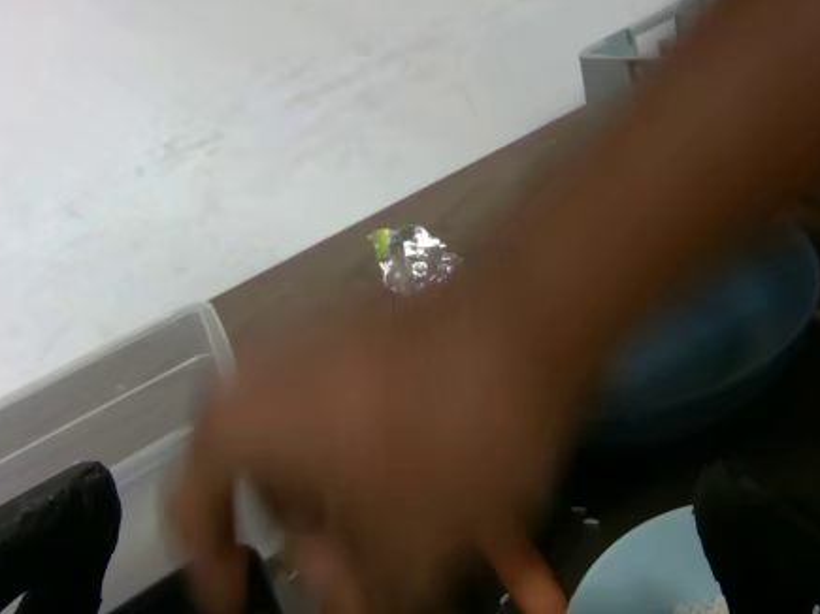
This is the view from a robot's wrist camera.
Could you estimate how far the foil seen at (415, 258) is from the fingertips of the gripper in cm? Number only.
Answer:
37.5
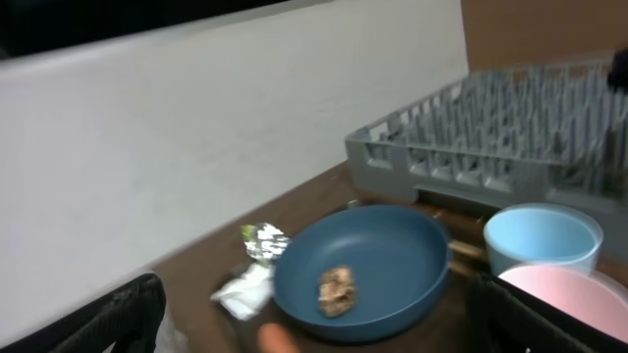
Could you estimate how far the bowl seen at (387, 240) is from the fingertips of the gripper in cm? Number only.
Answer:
34.3
